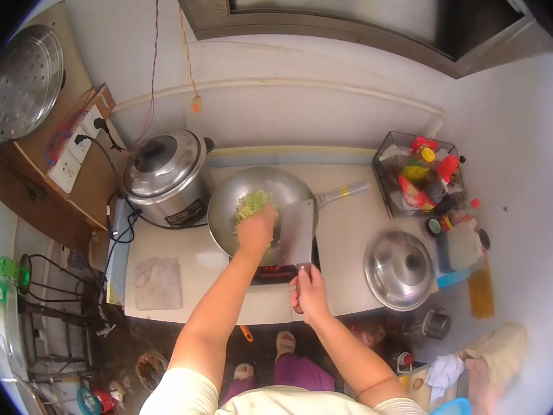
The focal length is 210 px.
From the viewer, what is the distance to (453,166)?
0.632 metres

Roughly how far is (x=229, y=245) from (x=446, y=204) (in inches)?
32.46

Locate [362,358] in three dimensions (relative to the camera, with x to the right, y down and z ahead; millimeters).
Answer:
(149, 262, 280)

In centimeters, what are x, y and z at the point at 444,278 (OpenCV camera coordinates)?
(67.2, 27.5, 62.1)

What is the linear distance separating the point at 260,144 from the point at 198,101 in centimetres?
35.3

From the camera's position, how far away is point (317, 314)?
13.77 inches

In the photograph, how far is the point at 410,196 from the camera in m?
0.630

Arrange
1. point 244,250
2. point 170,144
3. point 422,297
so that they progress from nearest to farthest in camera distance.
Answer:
point 244,250 → point 170,144 → point 422,297

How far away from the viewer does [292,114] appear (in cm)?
76.5

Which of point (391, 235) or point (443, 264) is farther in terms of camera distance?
point (391, 235)

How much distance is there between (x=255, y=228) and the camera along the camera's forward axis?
16.02 inches

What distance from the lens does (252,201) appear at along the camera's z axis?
0.686m

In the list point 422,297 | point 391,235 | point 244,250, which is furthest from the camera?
point 391,235

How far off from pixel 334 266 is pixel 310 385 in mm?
474

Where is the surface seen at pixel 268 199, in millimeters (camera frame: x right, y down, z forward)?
(-25, -26, 711)

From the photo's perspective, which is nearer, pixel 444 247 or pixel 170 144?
pixel 170 144

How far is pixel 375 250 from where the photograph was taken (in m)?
0.712

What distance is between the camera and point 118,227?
0.604m

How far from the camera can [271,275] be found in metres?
0.618

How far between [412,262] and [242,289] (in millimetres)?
590

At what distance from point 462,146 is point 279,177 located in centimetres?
86.2

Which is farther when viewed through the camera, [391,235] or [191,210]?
[391,235]

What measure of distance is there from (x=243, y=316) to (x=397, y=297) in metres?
0.563
